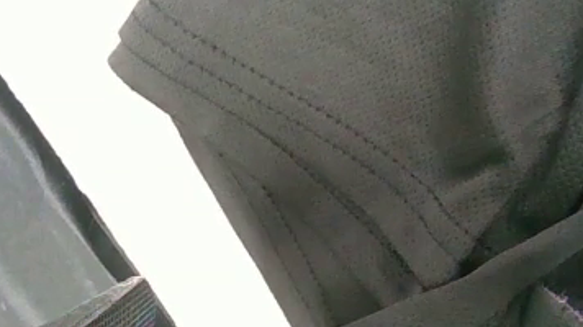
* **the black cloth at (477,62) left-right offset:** 3 cm right
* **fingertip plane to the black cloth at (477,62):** 4 cm
